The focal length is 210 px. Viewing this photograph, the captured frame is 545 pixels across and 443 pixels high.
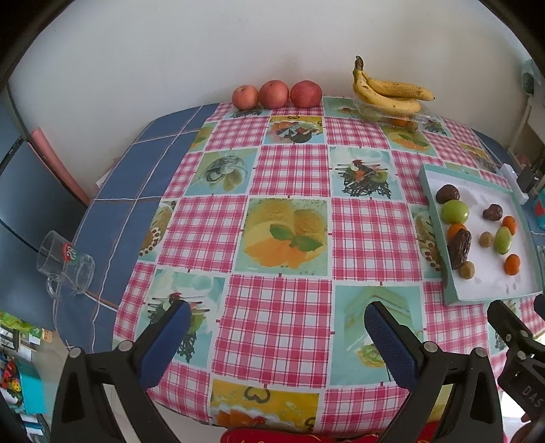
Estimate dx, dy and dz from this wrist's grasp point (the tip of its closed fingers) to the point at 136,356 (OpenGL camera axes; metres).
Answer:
(-0.052, -0.009, 0.075)

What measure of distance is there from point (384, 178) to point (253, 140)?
0.839ft

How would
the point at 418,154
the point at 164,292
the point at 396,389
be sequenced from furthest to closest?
the point at 418,154 > the point at 164,292 > the point at 396,389

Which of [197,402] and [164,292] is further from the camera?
[164,292]

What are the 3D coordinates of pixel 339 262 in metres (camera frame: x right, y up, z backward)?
(0.077, -0.028, -0.246)

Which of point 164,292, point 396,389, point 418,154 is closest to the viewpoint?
point 396,389

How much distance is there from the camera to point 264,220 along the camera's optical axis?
0.946 ft

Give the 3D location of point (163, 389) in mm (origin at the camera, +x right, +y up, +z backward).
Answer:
(-139, -184, -180)

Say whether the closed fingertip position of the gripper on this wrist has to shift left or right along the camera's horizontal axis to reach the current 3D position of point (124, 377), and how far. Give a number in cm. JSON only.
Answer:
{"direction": "left", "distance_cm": 5.0}

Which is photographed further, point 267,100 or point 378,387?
point 267,100

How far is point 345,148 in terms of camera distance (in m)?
0.34

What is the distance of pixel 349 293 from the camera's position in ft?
0.74

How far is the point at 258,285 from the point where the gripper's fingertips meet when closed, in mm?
117

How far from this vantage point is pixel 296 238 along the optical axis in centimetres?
27.0

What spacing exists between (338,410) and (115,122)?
103.8 centimetres

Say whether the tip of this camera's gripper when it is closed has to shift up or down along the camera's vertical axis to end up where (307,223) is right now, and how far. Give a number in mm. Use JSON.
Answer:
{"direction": "up", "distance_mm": 57}

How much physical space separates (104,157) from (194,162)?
79.1cm

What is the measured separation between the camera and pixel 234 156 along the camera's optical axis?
1.207 feet

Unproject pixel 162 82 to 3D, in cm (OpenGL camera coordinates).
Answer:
(-36.0, 50.0, -44.9)

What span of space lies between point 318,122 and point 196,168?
0.884 feet

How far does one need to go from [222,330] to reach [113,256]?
25.7 cm

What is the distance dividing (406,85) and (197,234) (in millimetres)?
539

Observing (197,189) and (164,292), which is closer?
(164,292)

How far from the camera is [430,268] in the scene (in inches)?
8.77

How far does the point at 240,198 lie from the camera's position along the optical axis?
31.2 cm

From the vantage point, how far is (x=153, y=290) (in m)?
0.25

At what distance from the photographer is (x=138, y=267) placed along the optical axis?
0.907 ft
